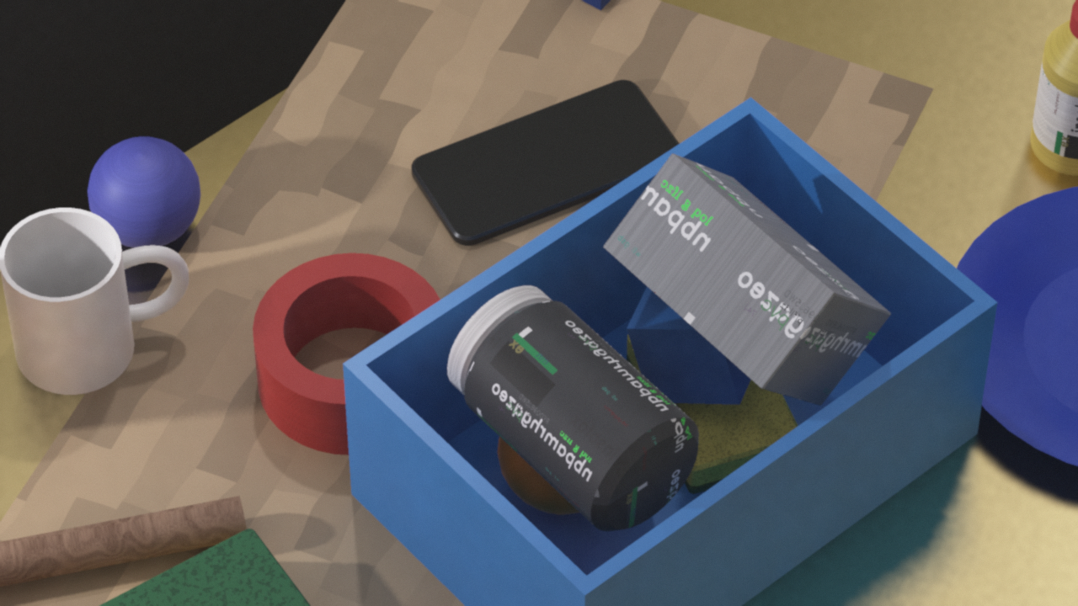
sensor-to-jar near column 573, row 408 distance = 6.4 ft.
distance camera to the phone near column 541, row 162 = 7.4 ft.
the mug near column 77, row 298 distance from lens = 6.8 ft.
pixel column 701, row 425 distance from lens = 6.9 ft.
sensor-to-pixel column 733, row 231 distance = 6.6 ft.
